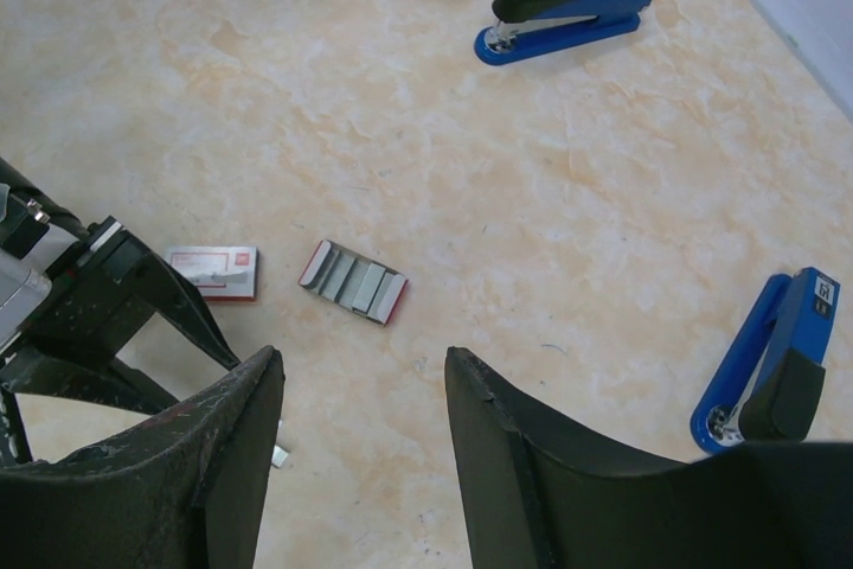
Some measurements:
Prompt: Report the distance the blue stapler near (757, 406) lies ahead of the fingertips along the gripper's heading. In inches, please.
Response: 2.6

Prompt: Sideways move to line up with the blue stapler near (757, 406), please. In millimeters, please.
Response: 239 to the right

